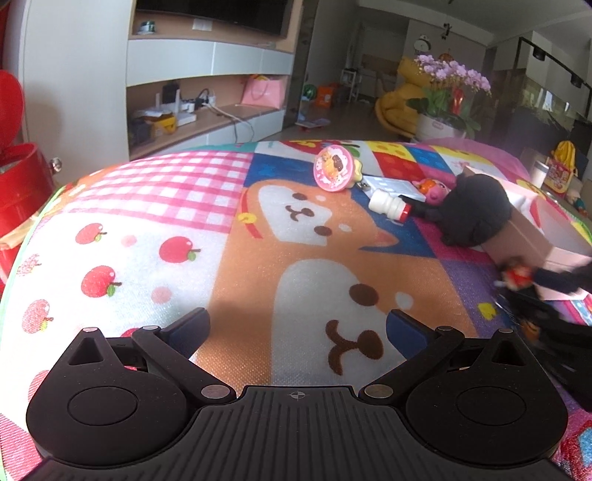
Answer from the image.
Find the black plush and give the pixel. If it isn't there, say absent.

(x=475, y=211)

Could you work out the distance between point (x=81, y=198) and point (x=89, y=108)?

764 mm

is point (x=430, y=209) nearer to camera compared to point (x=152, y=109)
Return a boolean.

true

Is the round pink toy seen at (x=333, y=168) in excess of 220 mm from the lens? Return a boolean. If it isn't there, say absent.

true

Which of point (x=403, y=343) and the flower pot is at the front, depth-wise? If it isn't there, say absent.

point (x=403, y=343)

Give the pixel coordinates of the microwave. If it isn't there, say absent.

absent

